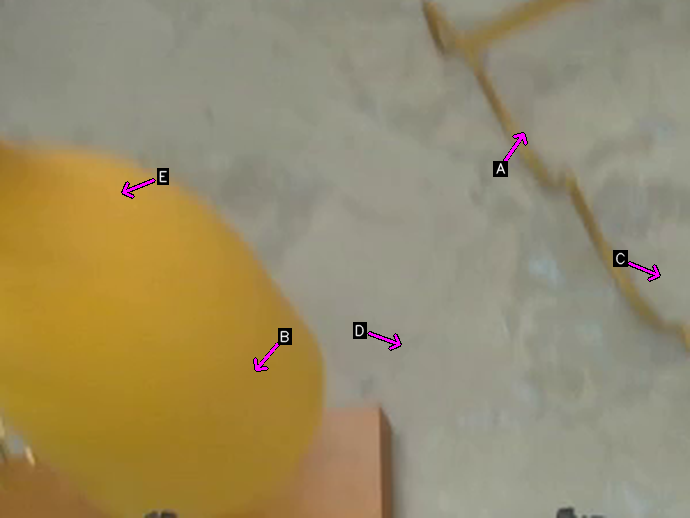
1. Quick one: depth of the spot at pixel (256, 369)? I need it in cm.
Around 25.5 centimetres.
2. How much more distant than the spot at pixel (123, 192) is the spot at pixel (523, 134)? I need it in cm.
33.3 centimetres.
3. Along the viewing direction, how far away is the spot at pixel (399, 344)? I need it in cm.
Depth: 50.9 centimetres.
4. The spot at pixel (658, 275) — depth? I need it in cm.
48.7 centimetres.
